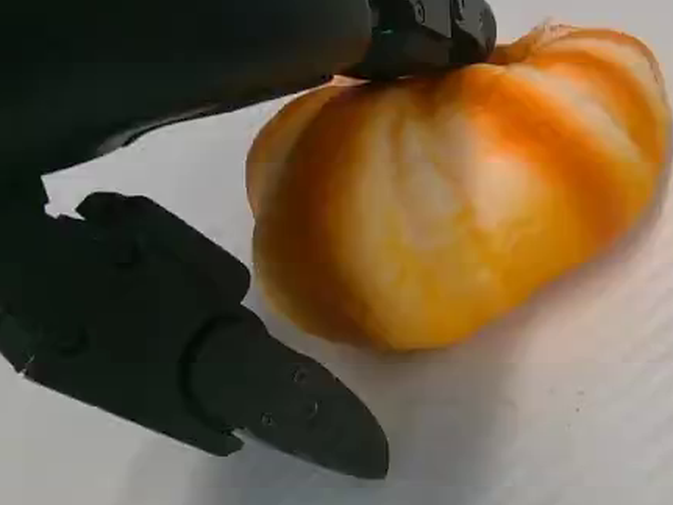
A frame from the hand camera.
### Please determine how far apart pixel (634, 75) and the bread near (458, 205) are.
Roughly 5.6 cm

### Please determine how far apart pixel (13, 446) and pixel (338, 222) are.
Roughly 15.8 cm

### Please determine how far apart pixel (473, 285) and pixel (392, 385) are.
Roughly 4.0 cm

### Please determine how far apart pixel (569, 393) and pixel (289, 494) are.
Roughly 7.1 cm

### From this vantage point, how far off is the bread near (458, 205)?
Roughly 12.9 cm

